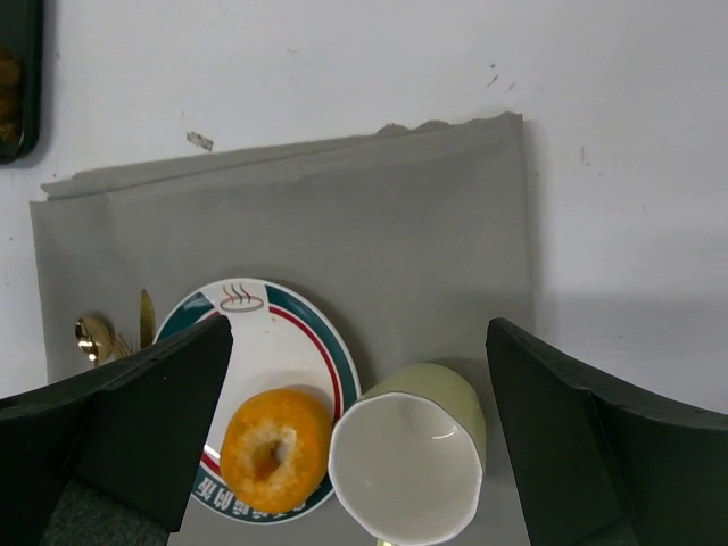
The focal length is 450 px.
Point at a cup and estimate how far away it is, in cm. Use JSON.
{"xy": [407, 444], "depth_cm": 27.4}
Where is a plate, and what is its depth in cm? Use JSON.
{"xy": [287, 346], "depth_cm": 36.8}
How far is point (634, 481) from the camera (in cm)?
6.1
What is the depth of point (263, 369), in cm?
37.5
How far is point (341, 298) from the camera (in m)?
0.357
